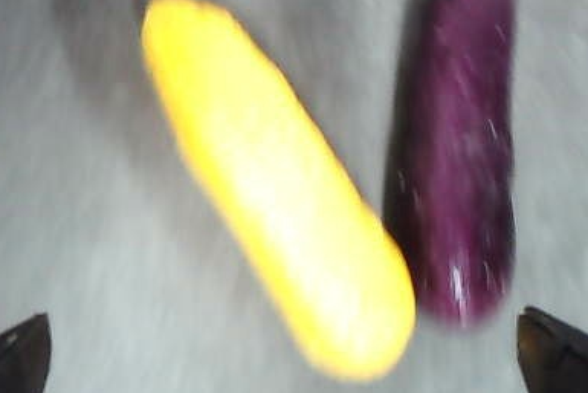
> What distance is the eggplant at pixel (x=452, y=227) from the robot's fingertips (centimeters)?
It measures 12.4 cm.
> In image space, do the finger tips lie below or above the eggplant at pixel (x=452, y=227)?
The finger tips appear below the eggplant at pixel (x=452, y=227) in the photo.
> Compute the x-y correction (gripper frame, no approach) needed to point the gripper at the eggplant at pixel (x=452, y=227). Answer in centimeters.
To line the gripper up with the eggplant at pixel (x=452, y=227) in its own frame, it should move 5.8 cm right and 2.4 cm down.
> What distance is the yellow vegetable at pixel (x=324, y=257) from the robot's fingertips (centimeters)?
It measures 9.0 cm.
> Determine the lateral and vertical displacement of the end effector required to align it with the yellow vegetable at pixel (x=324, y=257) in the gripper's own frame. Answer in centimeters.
It's 1.2 cm right and 2.5 cm down in the gripper's frame.
